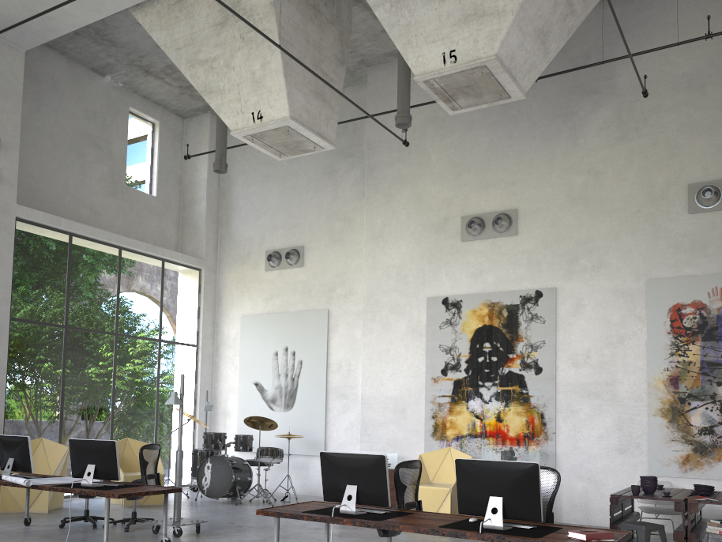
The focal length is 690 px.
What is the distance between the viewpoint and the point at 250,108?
10531 millimetres

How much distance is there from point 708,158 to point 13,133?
11.2m

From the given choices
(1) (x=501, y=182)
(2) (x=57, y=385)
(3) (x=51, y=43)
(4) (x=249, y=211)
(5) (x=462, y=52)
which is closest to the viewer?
(5) (x=462, y=52)

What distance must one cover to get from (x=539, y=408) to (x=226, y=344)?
24.5 ft

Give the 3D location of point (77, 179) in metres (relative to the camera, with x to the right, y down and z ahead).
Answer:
(-5.64, -1.79, 14.15)

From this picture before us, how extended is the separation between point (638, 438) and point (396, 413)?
423cm

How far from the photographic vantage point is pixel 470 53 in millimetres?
8944

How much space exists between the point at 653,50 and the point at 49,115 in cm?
1064

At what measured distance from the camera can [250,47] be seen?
410 inches

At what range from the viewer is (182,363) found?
117 feet

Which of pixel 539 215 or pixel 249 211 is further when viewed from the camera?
pixel 249 211

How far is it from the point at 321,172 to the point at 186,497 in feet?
23.8

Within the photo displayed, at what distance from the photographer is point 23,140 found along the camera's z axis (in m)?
13.2

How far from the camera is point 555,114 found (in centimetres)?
1228

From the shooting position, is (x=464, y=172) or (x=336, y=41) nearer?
(x=336, y=41)

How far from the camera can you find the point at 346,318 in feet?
46.5

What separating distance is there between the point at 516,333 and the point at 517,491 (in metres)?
6.63

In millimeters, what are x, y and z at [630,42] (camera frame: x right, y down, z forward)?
(4343, -3635, 11883)

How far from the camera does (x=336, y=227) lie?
1472cm

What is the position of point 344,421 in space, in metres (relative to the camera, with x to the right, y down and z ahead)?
(-0.33, 3.01, 13.71)

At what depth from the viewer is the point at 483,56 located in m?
8.86

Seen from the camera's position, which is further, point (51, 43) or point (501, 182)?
point (51, 43)

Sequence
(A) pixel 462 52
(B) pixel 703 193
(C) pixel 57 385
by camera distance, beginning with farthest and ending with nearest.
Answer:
(C) pixel 57 385, (B) pixel 703 193, (A) pixel 462 52
